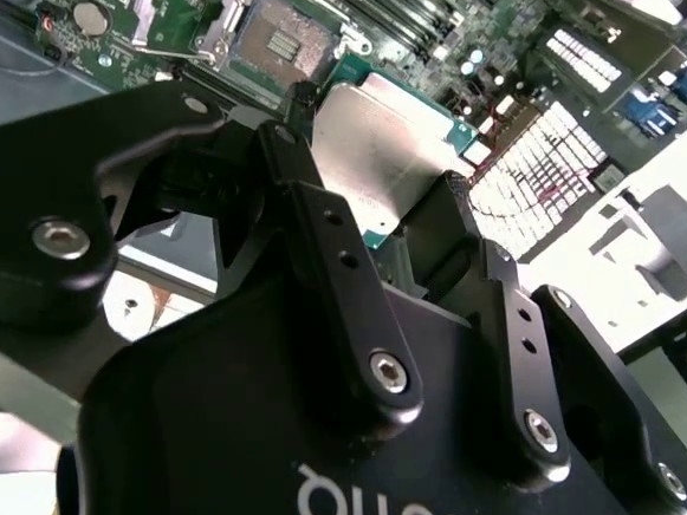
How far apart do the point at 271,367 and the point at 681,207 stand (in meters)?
0.38

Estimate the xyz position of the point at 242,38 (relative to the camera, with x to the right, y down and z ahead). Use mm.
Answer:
(-67, -145, 306)

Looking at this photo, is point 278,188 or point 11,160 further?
point 278,188

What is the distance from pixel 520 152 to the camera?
308 mm

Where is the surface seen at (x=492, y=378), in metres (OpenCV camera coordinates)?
(0.028, 0.023, 0.088)

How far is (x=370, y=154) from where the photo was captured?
0.15 meters

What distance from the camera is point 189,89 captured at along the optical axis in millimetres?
109

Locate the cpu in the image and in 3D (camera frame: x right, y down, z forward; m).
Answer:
(382, 145), at (0.012, -0.035, 0.148)

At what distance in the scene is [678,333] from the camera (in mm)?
1572

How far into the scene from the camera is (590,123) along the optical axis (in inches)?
10.10

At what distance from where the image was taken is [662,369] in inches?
65.33

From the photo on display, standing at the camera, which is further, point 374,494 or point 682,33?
point 682,33

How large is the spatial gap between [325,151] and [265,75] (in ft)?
0.68

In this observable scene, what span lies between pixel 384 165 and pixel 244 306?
9.0 cm

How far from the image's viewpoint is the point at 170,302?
487 mm

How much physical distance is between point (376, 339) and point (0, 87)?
0.36 metres

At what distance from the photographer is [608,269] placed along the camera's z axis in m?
0.47

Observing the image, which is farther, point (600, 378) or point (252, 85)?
point (252, 85)
